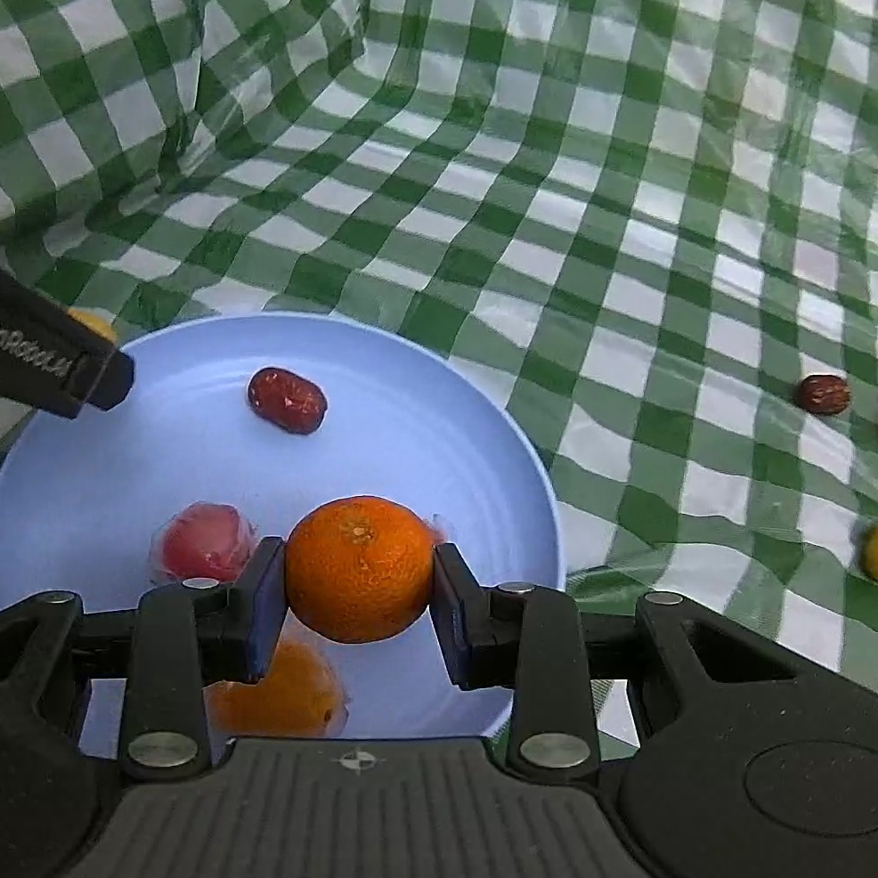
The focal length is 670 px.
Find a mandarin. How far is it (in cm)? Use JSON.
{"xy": [358, 567], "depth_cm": 12.8}
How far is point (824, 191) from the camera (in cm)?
37.5
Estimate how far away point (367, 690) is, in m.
0.192
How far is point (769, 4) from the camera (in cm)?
34.8
